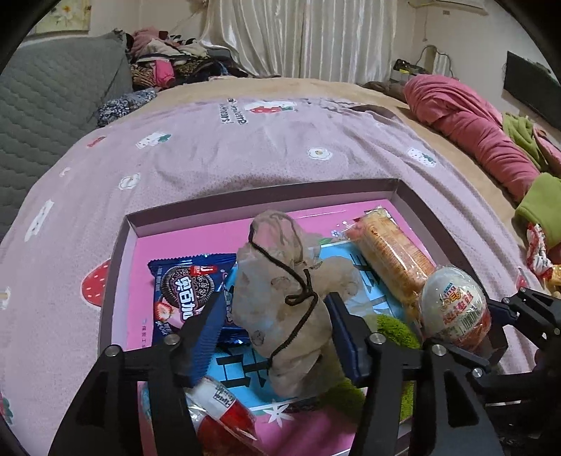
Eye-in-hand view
**Question:** Could you estimate how far the spot at pixel (x=149, y=272) is from the camera, in mm?
**Answer:** 164

**Question:** which is deeper the spot at pixel (x=420, y=138) or the spot at pixel (x=189, y=202)
**Answer:** spot at pixel (x=420, y=138)

**Question:** what is distance of the spot at pixel (x=225, y=115) to the camera
[mm]
**Answer:** 408

**Question:** Can you estimate how far the spot at pixel (x=289, y=395) is from the spot at pixel (x=225, y=115), in mm?
**Answer:** 488

**Question:** I need to know if the spot at pixel (x=336, y=240) is closer than 82 millimetres to the camera. Reply YES or NO.
**Answer:** NO

**Question:** How far does the spot at pixel (x=114, y=118) lie from the point of view of this shot, in mm?
**Answer:** 612

**Question:** At what distance from the camera does the spot at pixel (x=289, y=395) appear, in mm?
**Answer:** 93

**Question:** need distance the spot at pixel (x=149, y=272) to the spot at pixel (x=336, y=240)
[mm]
**Answer:** 171

